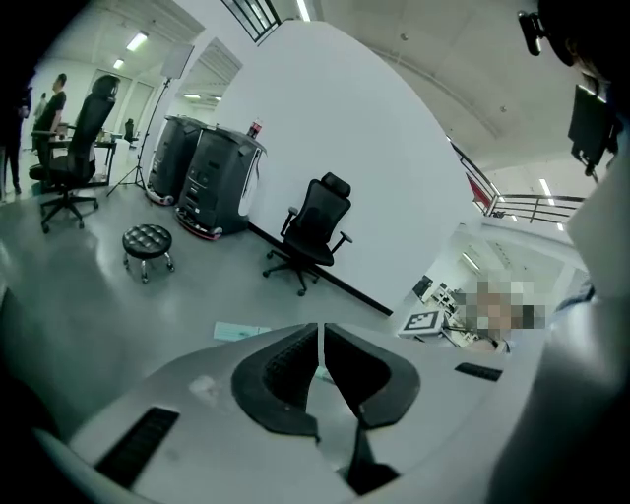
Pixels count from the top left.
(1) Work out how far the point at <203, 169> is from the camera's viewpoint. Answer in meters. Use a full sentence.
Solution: The point at <203, 169> lies at roughly 1.10 m from the camera.
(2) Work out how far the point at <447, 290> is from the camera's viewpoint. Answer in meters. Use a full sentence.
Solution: The point at <447, 290> lies at roughly 5.32 m from the camera.
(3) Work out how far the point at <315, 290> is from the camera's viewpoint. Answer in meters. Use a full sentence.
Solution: The point at <315, 290> lies at roughly 1.67 m from the camera.
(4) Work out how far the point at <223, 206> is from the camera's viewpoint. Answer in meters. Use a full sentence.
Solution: The point at <223, 206> lies at roughly 1.34 m from the camera.
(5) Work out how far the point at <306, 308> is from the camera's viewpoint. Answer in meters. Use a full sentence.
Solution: The point at <306, 308> lies at roughly 1.35 m from the camera.
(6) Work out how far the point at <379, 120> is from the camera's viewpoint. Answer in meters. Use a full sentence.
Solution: The point at <379, 120> lies at roughly 1.31 m from the camera.
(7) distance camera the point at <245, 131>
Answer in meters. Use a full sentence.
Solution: The depth of the point at <245, 131> is 1.30 m.
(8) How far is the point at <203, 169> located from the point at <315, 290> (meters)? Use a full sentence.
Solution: Measured in 3D, the distance from the point at <203, 169> to the point at <315, 290> is 1.72 m.
